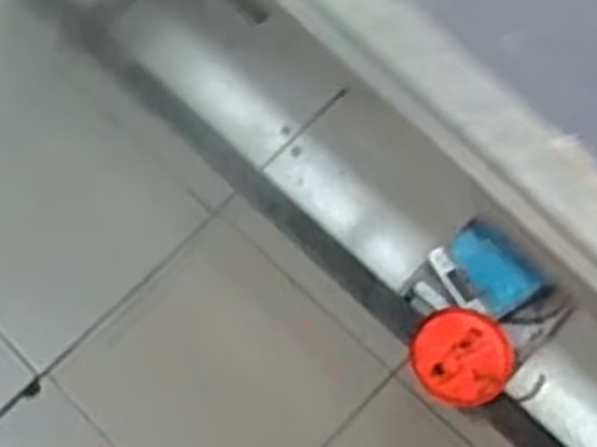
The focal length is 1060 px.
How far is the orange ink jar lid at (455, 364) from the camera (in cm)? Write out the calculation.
Opposite edges: (408, 358), (517, 358)
Actual size ~ 12.3 cm
Size in pixels = 517 - 408 = 109 px
Depth = focal length * actual size / size in pixels = 1060 * 12.3 / 109 = 119.6 cm
